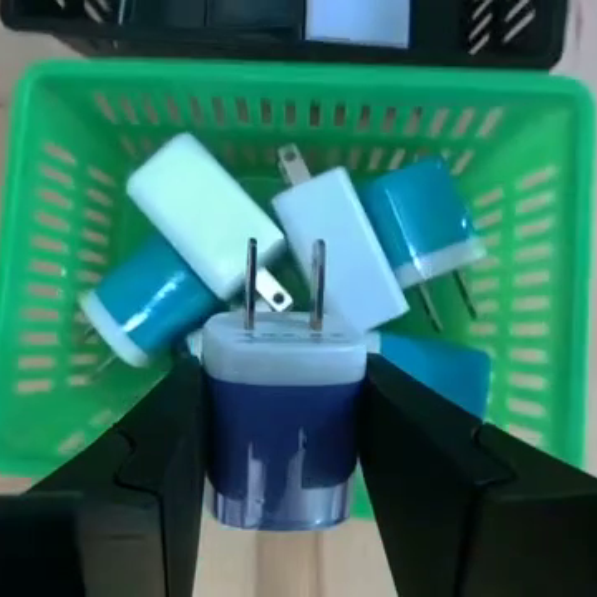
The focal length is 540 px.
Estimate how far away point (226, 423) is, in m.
0.092
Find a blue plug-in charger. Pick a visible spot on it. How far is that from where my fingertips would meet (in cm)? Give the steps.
Where the fingertips would meet: pixel (293, 386), depth ~ 10.9 cm
Blue plug-in charger: pixel (415, 208), depth ~ 16.0 cm
Ahead = object depth - fingertip depth = 16.0 - 10.9 = 5.1 cm
Right of the fingertips ~ 4.1 cm
Down from the fingertips ~ -4.4 cm
Total distance = sqrt(ahead**2 + right**2 + down**2) = sqrt(5.1**2 + 4.1**2 + (-4.4)**2) = 7.9 cm
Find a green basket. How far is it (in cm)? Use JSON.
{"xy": [370, 116], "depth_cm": 15.4}
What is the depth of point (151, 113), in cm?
16.4
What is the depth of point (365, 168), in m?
0.183
